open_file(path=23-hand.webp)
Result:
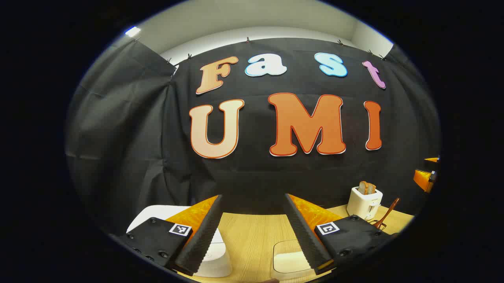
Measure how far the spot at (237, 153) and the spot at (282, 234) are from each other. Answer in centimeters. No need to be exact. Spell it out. Forty-seven centimetres.
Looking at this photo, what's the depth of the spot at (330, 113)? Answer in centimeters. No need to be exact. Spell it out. Forty-nine centimetres.
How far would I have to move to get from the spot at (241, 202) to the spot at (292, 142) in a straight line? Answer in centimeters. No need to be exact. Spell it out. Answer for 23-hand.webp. Forty-four centimetres.
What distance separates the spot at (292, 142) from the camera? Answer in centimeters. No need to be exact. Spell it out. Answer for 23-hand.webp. Fifty centimetres.
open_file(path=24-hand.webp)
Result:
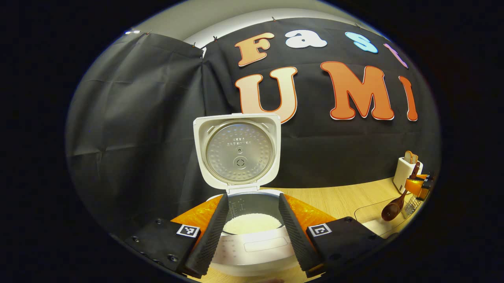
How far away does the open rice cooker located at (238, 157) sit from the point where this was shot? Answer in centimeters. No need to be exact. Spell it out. Thirty-six centimetres.
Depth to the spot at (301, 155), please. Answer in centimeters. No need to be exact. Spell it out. Fifty-five centimetres.
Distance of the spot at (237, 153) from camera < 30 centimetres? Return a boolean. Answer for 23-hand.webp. False
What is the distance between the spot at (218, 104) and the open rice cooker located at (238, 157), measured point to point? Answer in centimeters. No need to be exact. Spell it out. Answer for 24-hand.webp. Fifty-seven centimetres.
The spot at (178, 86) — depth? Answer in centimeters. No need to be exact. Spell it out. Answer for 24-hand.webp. Sixty-three centimetres.
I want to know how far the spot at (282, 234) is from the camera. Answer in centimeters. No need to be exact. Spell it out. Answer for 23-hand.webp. Thirty-nine centimetres.
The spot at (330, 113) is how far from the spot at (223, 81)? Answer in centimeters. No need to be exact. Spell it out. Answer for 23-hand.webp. Sixty centimetres.
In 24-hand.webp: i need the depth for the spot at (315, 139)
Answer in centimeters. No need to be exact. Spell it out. Fifty centimetres.
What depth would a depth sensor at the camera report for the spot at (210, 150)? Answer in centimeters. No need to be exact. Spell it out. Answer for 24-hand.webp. Thirty-four centimetres.
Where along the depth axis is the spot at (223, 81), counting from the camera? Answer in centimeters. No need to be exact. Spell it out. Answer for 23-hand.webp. Sixty-four centimetres.
